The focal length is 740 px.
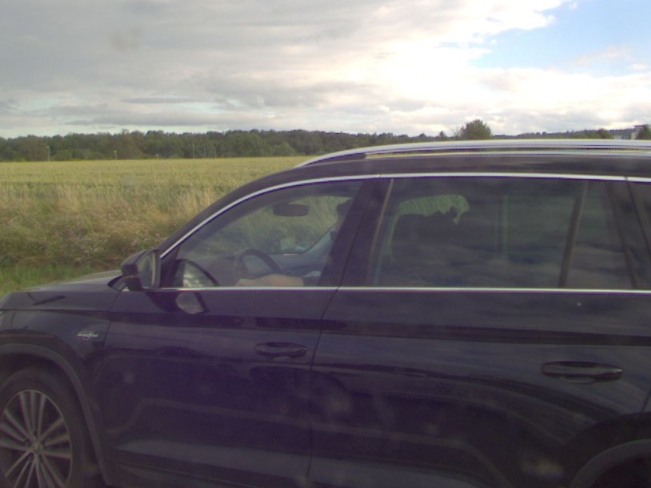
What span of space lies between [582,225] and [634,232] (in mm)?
238

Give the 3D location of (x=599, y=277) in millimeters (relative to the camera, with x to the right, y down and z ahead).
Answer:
(839, 93, 2301)

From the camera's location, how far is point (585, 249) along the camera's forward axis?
7.76 ft

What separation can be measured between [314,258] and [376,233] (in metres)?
1.75

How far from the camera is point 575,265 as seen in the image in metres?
2.41

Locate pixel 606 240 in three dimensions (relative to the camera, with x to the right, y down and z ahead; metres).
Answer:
(0.92, -0.02, 2.46)

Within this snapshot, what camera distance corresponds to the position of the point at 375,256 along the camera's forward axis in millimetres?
2536

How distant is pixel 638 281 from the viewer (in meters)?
2.23

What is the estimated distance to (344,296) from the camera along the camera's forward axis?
428cm

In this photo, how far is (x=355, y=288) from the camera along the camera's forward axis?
4.09 metres

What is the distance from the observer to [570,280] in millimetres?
2405

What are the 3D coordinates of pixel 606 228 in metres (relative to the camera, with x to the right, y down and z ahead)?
(0.87, -0.05, 2.32)

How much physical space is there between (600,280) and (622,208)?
22cm

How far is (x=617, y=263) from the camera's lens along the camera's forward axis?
232 cm

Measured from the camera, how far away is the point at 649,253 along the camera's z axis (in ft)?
7.65
